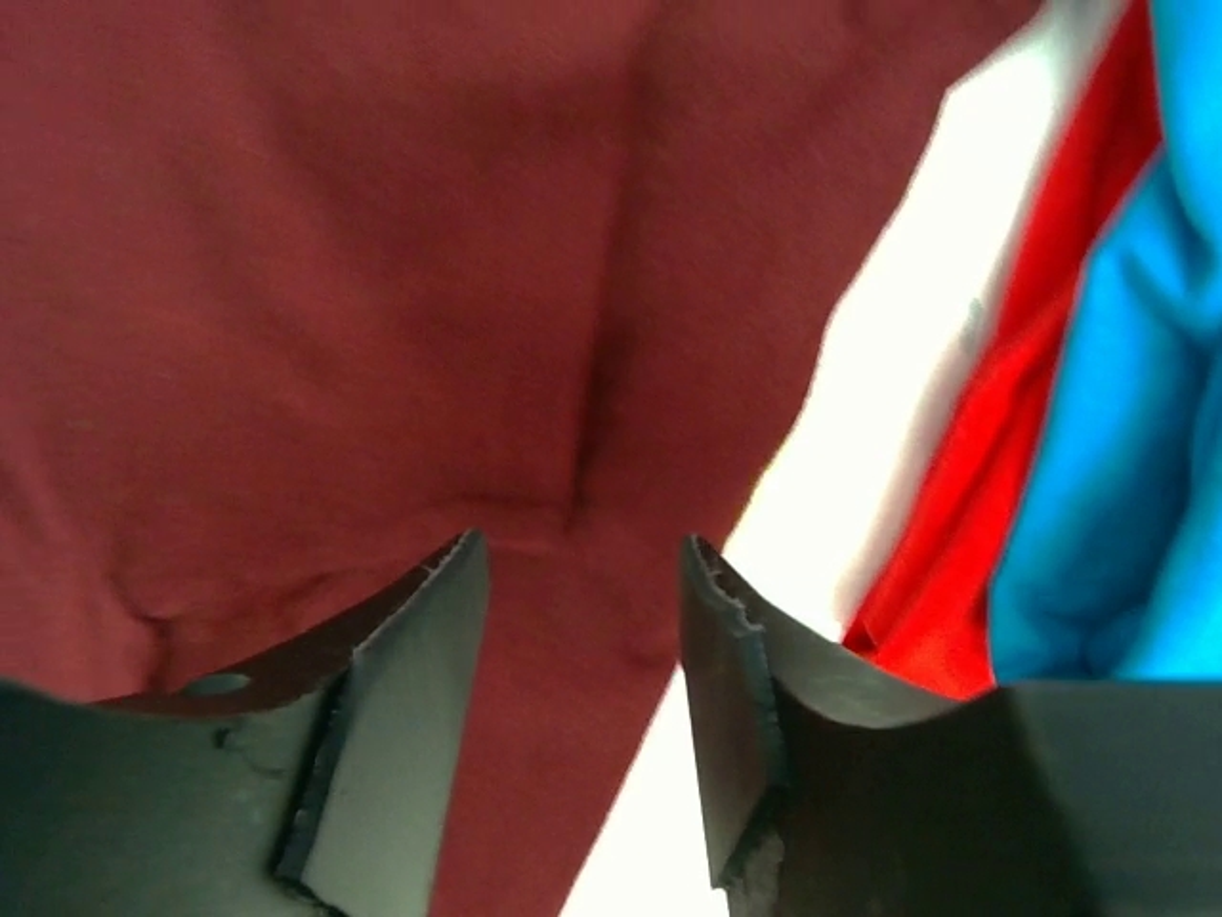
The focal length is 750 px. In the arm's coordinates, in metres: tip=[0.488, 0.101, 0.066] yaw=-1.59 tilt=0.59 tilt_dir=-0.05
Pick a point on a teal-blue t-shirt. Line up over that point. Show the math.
Teal-blue t-shirt: at (1127, 440)
Going straight down, the gripper lands at: (583, 485)
Error right in the image ~ 0.110 m
Error up in the image ~ 0.023 m
Image right, in the arm's axes = (cos(yaw), sin(yaw)) = (cos(-1.59), sin(-1.59)) = (-0.019, -1.000)
Image up, in the arm's axes = (-sin(yaw), cos(yaw)) = (1.000, -0.019)
Move = error right * image right + error up * image up = 0.110 * (-0.019, -1.000) + 0.023 * (1.000, -0.019) = (0.021, -0.110) m
Goal = tip + move = (0.488, 0.101) + (0.021, -0.110) = (0.509, -0.009) m
Length of the move = sqrt(0.021**2 + (-0.110)**2) = 0.112 m
Lined up to begin with (within 0.02 m)? 0.112 >= 0.02, so no
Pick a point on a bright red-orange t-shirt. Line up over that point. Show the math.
Bright red-orange t-shirt: at (974, 497)
Going straight down, the gripper lands at: (583, 485)
Error right in the image ~ 0.090 m
Error up in the image ~ 0.005 m
Image right, in the arm's axes = (cos(yaw), sin(yaw)) = (cos(-1.59), sin(-1.59)) = (-0.019, -1.000)
Image up, in the arm's axes = (-sin(yaw), cos(yaw)) = (1.000, -0.019)
Move = error right * image right + error up * image up = 0.090 * (-0.019, -1.000) + 0.005 * (1.000, -0.019) = (0.003, -0.090) m
Goal = tip + move = (0.488, 0.101) + (0.003, -0.090) = (0.491, 0.011) m
Length of the move = sqrt(0.003**2 + (-0.090)**2) = 0.090 m
Lined up to begin with (within 0.02 m)? 0.090 >= 0.02, so no
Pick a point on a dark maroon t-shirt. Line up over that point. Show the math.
Dark maroon t-shirt: at (344, 249)
Going straight down, the gripper lands at: (583, 485)
Error right in the image ~ -0.055 m
Error up in the image ~ 0.058 m
Image right, in the arm's axes = (cos(yaw), sin(yaw)) = (cos(-1.59), sin(-1.59)) = (-0.019, -1.000)
Image up, in the arm's axes = (-sin(yaw), cos(yaw)) = (1.000, -0.019)
Move = error right * image right + error up * image up = -0.055 * (-0.019, -1.000) + 0.058 * (1.000, -0.019) = (0.059, 0.054) m
Goal = tip + move = (0.488, 0.101) + (0.059, 0.054) = (0.547, 0.155) m
Length of the move = sqrt(0.059**2 + 0.054**2) = 0.080 m
Lined up to begin with (within 0.02 m)? 0.080 >= 0.02, so no
